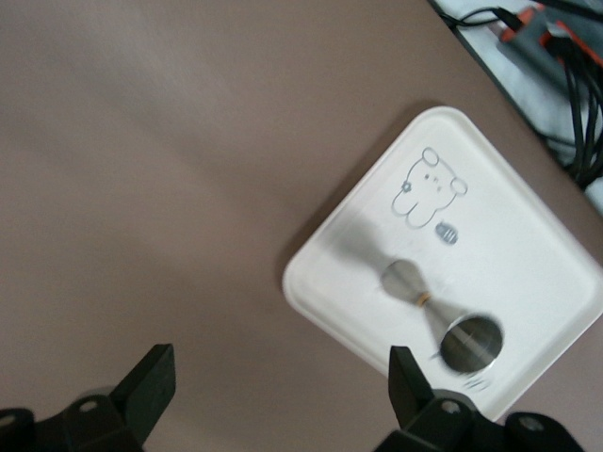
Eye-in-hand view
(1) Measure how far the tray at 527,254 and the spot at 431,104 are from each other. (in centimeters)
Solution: Around 18.5 cm
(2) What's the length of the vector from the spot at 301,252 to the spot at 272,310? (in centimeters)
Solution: Around 6.2 cm
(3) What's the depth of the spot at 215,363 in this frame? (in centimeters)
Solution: Around 34.0 cm
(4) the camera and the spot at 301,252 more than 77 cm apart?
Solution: No
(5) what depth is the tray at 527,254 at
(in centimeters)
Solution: Around 36.7 cm
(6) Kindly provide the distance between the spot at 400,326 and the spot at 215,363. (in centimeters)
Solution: Around 18.3 cm
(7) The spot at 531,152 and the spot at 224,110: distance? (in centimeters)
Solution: Around 28.1 cm
